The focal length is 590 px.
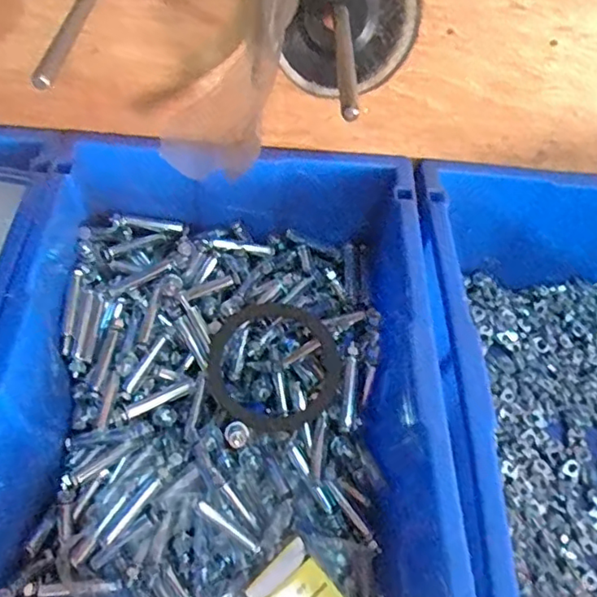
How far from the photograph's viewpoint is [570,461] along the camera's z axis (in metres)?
0.53

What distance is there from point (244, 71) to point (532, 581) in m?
0.44

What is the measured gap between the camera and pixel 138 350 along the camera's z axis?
0.48 meters

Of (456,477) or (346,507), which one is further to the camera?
(346,507)

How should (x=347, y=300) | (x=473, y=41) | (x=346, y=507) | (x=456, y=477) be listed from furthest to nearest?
(x=347, y=300), (x=346, y=507), (x=473, y=41), (x=456, y=477)

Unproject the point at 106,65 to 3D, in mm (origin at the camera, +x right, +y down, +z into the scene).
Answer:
(-144, -175, 425)

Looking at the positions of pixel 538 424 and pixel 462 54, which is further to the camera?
pixel 538 424

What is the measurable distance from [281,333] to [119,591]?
0.23 meters

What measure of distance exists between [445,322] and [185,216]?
25.4 cm

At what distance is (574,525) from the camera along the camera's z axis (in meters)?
0.49

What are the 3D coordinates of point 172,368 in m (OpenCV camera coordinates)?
(-0.108, 0.059, 0.498)

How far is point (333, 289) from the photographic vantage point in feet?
1.77

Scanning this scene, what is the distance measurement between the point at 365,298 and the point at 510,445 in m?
0.18

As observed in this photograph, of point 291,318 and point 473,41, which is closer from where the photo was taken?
point 473,41

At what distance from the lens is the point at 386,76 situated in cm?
36.5

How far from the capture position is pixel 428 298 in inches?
16.58

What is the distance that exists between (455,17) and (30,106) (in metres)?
0.33

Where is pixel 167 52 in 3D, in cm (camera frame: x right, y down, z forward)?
(-9.7, -18.1, 41.9)

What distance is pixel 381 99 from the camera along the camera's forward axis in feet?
1.48

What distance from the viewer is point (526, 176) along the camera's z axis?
1.648 feet

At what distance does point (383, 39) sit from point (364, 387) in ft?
0.85

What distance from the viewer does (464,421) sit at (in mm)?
377

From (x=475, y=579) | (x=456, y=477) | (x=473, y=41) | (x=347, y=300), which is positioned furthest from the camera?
(x=347, y=300)
